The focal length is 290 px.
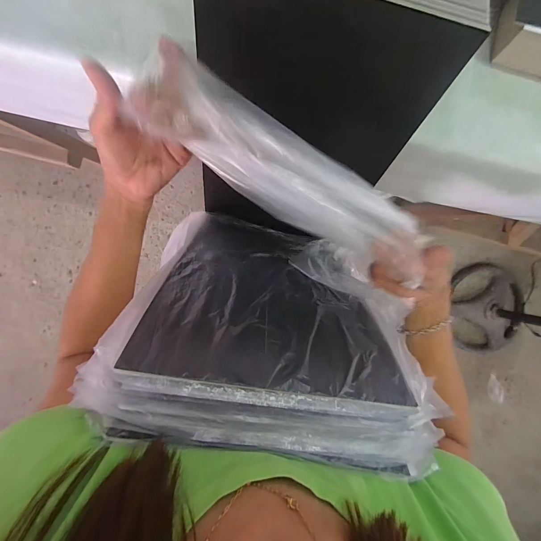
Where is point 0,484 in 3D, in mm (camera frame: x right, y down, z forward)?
(-172, 137, 184)

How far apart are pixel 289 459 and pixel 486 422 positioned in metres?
1.46

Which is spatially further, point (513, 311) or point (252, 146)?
point (513, 311)

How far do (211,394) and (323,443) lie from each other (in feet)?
0.34

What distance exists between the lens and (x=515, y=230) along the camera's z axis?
3.334ft

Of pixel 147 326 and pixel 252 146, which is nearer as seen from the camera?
pixel 252 146

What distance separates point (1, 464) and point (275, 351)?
0.691ft

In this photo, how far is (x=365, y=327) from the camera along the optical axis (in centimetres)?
32.9

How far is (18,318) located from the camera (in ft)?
3.40

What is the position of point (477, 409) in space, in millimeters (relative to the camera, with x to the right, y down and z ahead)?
(914, 613, 1268)

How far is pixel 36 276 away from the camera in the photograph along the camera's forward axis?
1065 mm

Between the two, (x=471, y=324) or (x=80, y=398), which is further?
(x=471, y=324)

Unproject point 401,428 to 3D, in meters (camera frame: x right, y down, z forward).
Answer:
(0.113, 0.136, 0.248)

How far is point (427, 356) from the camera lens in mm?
350

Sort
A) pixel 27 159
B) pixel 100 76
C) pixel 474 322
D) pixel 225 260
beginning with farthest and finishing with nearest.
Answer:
pixel 474 322 > pixel 27 159 > pixel 225 260 > pixel 100 76

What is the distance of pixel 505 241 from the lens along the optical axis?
104.1 cm

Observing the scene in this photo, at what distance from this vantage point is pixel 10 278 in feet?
3.42

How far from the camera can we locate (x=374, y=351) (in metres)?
0.29

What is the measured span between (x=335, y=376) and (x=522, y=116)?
464mm

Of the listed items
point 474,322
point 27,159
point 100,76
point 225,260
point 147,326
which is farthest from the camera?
point 474,322

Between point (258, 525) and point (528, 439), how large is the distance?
5.378 feet

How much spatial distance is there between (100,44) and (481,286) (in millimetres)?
1447

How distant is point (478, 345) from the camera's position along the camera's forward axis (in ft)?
4.03
